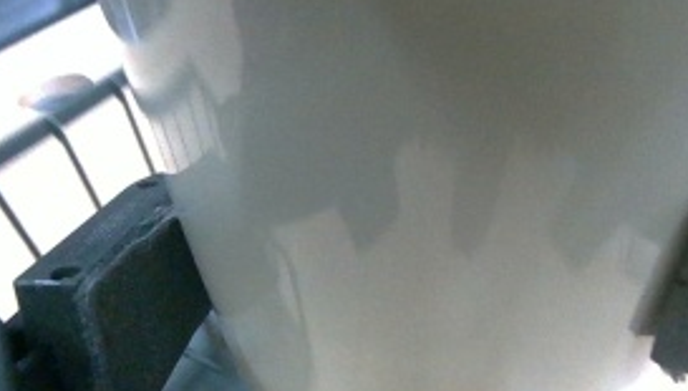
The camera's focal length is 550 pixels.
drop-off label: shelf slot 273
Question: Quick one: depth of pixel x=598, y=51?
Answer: 4.1cm

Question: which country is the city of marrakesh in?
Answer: morocco

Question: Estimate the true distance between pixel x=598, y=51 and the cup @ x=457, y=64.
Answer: 1.1cm

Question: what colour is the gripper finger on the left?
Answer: the gripper finger on the left is black.

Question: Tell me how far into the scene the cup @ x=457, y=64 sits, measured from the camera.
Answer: 4.4cm

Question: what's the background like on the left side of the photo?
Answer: it's a bright, washed-out area with dark thin bars running across it.

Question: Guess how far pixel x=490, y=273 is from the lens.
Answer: 5.8cm

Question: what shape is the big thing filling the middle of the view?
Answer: rounded, like a cylinder

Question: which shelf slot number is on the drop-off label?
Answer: the label says shelf slot 273.

